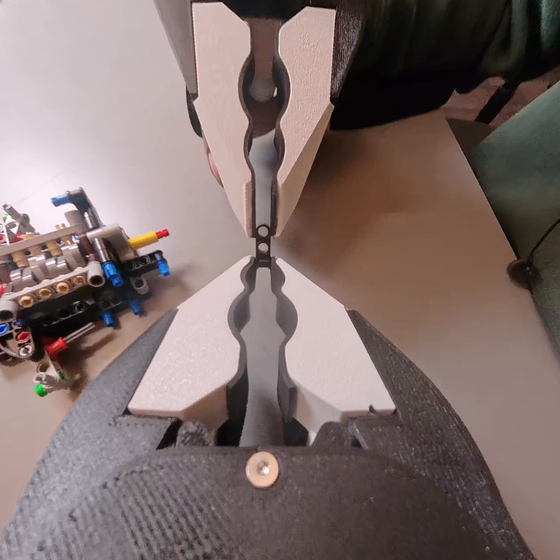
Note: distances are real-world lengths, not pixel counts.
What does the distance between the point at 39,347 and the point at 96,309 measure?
3.2 centimetres

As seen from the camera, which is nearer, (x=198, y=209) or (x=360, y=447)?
(x=360, y=447)

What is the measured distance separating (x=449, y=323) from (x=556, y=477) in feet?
0.304

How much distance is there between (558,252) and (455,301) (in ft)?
0.238

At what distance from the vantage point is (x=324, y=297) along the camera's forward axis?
10.3 centimetres

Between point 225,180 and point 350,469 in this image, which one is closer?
point 350,469

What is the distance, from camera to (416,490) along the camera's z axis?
4.8 centimetres

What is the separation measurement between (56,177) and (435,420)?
272mm

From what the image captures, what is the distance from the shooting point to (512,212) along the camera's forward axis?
0.229 metres

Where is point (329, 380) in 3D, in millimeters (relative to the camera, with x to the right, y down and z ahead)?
(13, 27, 72)

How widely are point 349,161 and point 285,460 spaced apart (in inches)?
9.74

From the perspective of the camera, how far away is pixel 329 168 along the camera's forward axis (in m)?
0.241

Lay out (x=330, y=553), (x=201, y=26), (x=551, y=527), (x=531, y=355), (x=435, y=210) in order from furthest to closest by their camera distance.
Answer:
1. (x=435, y=210)
2. (x=531, y=355)
3. (x=551, y=527)
4. (x=201, y=26)
5. (x=330, y=553)

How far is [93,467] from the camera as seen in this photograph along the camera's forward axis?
0.051 meters

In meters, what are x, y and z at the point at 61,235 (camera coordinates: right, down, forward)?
(-0.121, -0.024, 0.142)

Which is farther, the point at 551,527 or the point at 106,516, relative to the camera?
the point at 551,527

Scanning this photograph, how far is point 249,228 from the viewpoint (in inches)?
5.11

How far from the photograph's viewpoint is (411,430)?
62 mm

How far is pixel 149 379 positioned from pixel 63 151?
23.9 centimetres

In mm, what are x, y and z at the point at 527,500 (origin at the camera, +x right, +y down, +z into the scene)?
(129, 115, 147)

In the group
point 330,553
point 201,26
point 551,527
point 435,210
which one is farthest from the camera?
point 435,210

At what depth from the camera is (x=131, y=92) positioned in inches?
9.94

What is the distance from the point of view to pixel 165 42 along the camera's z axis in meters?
0.296
